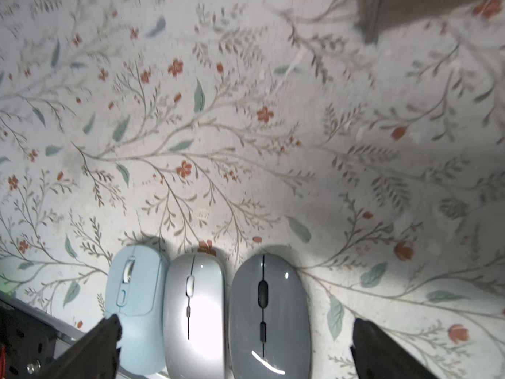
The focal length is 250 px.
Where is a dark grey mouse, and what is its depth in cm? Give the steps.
Pixel: (269, 325)
Edges: (228, 338), (310, 331)
Size in pixels = sqrt((310 - 228)^2 + (338 - 331)^2) = 82 px
Physical size: about 6.1 cm
Depth = focal length * physical size / size in pixels = 250 * 6.1 / 82 = 18.6 cm
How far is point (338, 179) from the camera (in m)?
0.192
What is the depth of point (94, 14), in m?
0.288
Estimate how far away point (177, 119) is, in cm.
24.3
